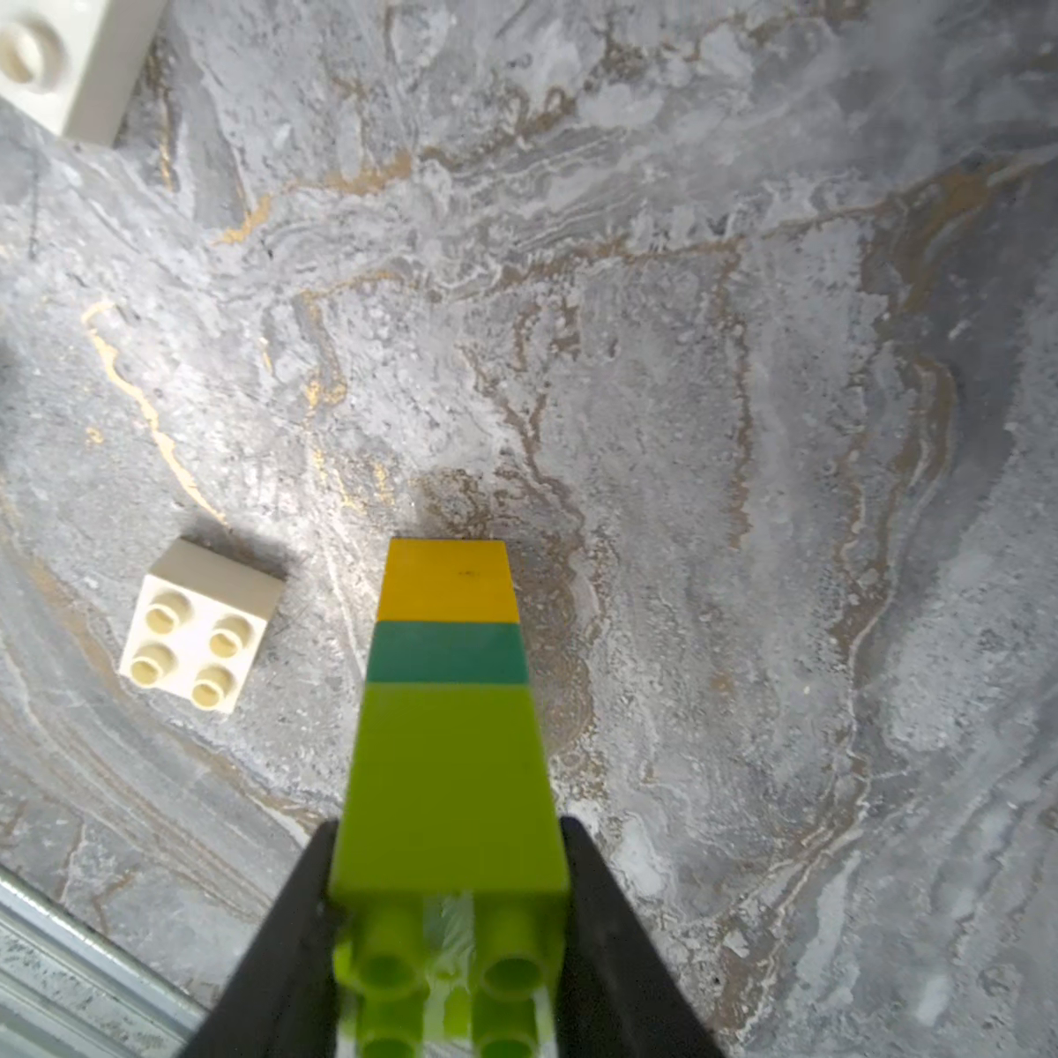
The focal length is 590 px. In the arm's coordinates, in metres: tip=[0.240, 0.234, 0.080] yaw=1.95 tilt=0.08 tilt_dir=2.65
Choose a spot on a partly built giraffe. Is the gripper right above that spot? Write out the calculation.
Partly built giraffe: at (450, 698)
Spot straight below the gripper: (457, 854)
Gap right in the image ≈ -0.001 m
Gap up in the image ≈ 0.017 m
Image right, in the arm's axes = (cos(yaw), sin(yaw)) = (cos(1.95), sin(1.95)) = (-0.370, 0.929)
Image up, in the arm's axes = (-sin(yaw), cos(yaw)) = (-0.929, -0.370)
Move = gap right × image right + gap up × image up = -0.001 × (-0.370, 0.929) + 0.017 × (-0.929, -0.370) = (-0.015, -0.007) m
Goal = tip + move = (0.240, 0.234) + (-0.015, -0.007) = (0.225, 0.227) m
Distance to move = √((-0.015)² + (-0.007)²) = 0.017 m
Lined up (within 0.02 m)? 0.017 < 0.02, so yes
